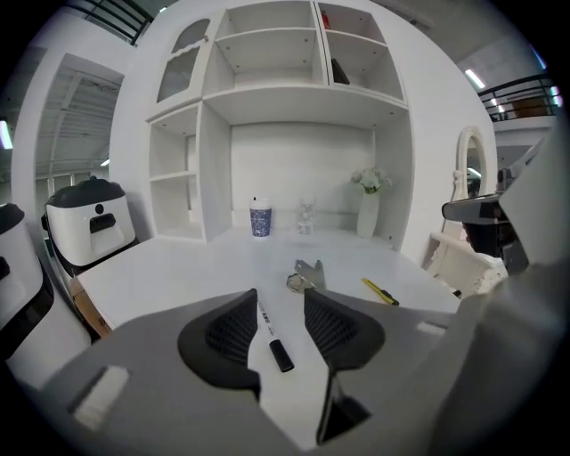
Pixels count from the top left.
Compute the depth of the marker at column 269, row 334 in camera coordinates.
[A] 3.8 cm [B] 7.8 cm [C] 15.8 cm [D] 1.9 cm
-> [C] 15.8 cm
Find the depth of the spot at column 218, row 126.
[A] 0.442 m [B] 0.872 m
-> [A] 0.442 m
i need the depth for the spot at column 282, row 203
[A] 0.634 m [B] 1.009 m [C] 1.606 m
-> [A] 0.634 m
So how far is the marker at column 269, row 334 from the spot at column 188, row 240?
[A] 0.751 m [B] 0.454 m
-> [B] 0.454 m
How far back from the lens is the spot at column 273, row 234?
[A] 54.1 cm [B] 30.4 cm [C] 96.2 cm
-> [A] 54.1 cm
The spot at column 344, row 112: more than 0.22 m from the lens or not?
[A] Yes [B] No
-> [A] Yes
